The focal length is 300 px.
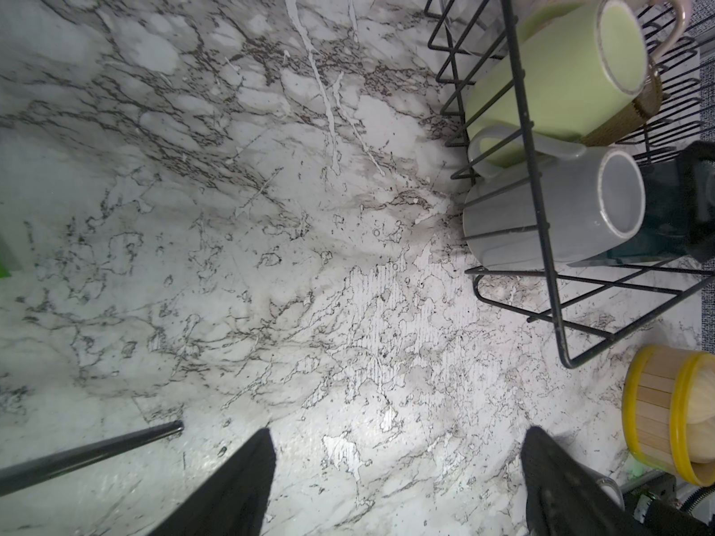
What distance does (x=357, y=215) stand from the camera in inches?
9.47

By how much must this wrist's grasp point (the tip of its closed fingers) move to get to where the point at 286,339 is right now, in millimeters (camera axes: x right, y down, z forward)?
(-60, -6, 125)

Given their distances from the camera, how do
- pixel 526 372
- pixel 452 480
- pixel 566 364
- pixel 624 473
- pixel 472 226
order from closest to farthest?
pixel 566 364, pixel 472 226, pixel 452 480, pixel 526 372, pixel 624 473

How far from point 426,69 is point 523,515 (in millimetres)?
429

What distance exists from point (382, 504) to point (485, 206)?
23.7 cm

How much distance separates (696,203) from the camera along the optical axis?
0.527ft

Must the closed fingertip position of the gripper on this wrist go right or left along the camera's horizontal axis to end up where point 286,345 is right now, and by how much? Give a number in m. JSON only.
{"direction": "left", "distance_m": 0.060}

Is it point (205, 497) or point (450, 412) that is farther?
point (450, 412)

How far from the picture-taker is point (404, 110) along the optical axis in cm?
26.0

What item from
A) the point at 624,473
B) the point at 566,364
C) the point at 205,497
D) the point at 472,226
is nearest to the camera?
the point at 205,497

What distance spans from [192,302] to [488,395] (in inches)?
10.35

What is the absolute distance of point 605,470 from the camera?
1.135 feet

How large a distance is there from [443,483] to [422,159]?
0.272 m

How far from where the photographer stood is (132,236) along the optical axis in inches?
7.53

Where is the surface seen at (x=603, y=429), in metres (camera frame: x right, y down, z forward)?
(0.319, 0.197, 0.347)

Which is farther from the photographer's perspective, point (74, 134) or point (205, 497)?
point (74, 134)

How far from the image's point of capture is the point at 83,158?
0.609 feet

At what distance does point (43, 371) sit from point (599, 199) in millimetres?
312

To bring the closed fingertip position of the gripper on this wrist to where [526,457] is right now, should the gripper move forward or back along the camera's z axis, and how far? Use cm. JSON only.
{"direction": "back", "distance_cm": 2.0}

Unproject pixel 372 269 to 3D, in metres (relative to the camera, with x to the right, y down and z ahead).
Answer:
(0.013, 0.001, 0.243)

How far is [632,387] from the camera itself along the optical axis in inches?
14.16

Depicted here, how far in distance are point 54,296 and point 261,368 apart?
111 mm

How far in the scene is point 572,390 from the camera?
1.072 ft

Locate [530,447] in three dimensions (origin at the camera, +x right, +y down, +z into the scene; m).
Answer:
(0.044, 0.042, 0.069)

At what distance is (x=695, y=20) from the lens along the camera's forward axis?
0.501 meters

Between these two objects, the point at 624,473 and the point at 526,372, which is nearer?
the point at 526,372

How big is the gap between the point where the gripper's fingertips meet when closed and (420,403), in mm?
177
